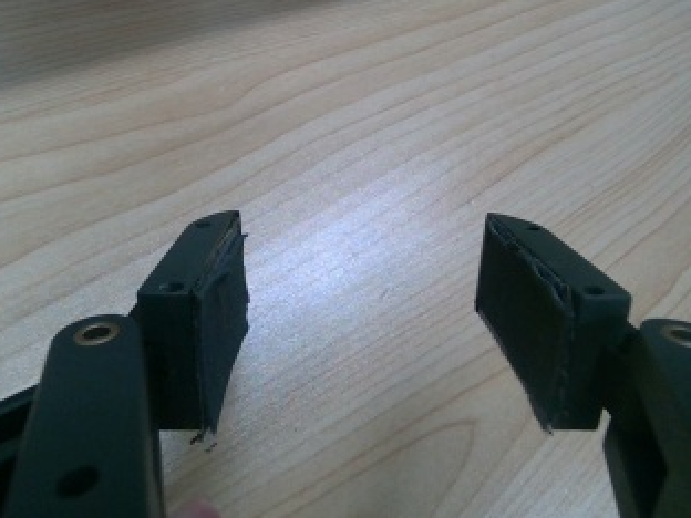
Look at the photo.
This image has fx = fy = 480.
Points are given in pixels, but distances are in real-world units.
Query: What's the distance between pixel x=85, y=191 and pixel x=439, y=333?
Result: around 107mm
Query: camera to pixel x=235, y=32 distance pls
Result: around 175mm
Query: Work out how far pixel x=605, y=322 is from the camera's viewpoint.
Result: around 76mm
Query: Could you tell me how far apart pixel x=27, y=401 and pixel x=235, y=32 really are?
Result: around 150mm
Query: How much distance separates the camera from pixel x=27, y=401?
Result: around 67mm
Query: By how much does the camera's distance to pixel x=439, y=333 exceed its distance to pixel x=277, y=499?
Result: around 31mm
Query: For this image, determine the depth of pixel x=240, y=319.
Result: around 104mm
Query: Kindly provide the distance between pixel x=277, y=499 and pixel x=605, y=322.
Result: around 79mm
